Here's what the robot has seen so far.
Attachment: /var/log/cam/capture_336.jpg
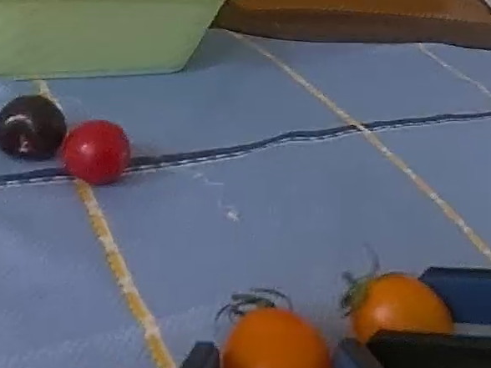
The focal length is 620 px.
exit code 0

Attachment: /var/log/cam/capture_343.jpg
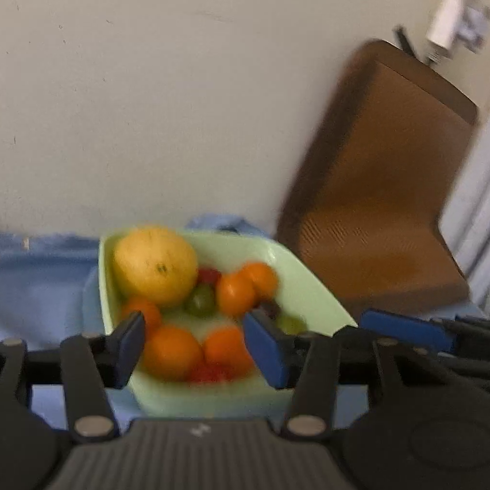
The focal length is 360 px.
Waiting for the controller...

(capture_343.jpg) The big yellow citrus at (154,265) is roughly 0.067 m across.
